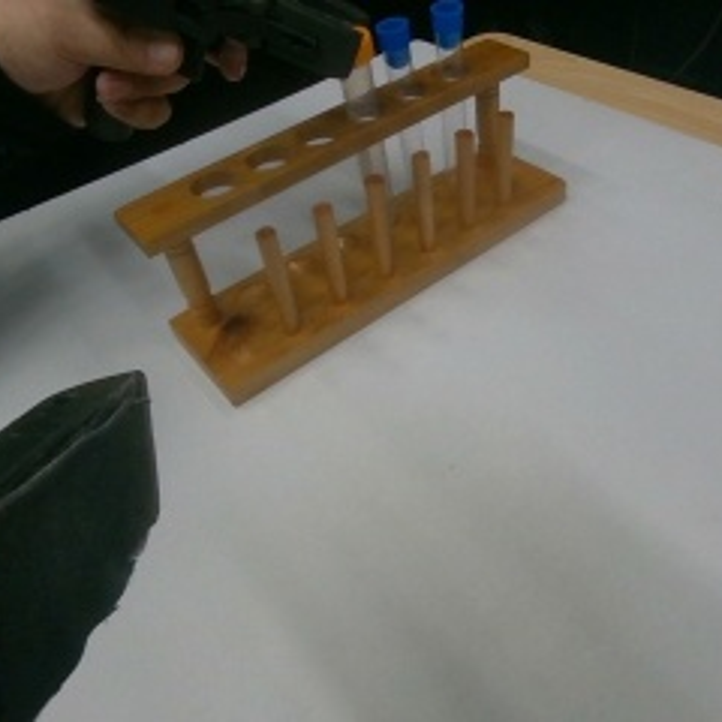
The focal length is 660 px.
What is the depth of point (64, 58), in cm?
30.3
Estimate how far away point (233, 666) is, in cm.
23.4
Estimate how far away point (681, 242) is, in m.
0.372
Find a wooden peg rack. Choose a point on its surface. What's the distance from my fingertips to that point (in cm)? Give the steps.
Where the fingertips would meet: pixel (456, 398), depth ≈ 11.2 cm
Wooden peg rack: pixel (254, 329), depth ≈ 33.5 cm
Ahead = object depth − fingertip depth = 33.5 − 11.2 = 22.3 cm
Right of the fingertips ≈ -8.6 cm
Down from the fingertips ≈ -2.2 cm
Straight-line distance = √(ahead² + right² + down²) = √(22.3² + (-8.6)² + (-2.2)²) = 24.0 cm
